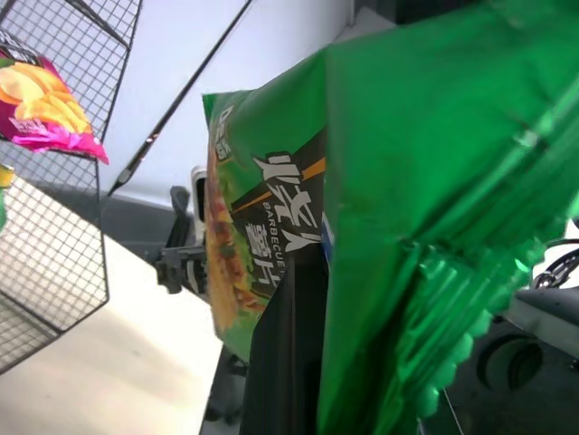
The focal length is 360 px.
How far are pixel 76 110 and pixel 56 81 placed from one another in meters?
0.034

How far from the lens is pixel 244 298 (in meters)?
0.142

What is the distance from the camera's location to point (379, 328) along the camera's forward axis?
6.0 centimetres

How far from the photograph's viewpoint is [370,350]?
6.1 centimetres

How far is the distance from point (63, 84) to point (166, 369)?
1.240ft

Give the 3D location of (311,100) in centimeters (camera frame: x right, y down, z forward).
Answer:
(0.5, -2.9, 8.6)

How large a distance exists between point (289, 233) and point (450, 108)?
0.201 feet

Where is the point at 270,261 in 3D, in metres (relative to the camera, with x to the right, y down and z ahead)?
(-0.007, 0.014, 0.124)

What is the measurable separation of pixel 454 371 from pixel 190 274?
0.229 metres

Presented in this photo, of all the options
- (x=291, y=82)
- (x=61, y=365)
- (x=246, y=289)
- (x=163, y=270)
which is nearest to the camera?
(x=291, y=82)

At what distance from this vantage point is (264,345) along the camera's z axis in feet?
0.232

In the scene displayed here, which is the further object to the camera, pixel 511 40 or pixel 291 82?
pixel 291 82

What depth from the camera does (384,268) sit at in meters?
0.061

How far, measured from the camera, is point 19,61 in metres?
0.322

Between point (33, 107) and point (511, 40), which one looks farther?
point (33, 107)

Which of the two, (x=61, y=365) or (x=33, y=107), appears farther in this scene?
(x=61, y=365)

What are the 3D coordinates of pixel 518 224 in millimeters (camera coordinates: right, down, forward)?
(40, 1, 61)

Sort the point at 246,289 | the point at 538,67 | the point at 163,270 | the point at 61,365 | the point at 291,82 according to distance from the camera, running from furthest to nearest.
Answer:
the point at 61,365
the point at 163,270
the point at 246,289
the point at 291,82
the point at 538,67

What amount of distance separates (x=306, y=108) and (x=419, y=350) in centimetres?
6.1

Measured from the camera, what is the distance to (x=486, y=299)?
6.0 cm

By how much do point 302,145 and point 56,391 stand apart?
1.317 feet

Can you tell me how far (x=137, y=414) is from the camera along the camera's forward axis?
1.292 ft

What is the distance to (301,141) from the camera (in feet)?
0.309
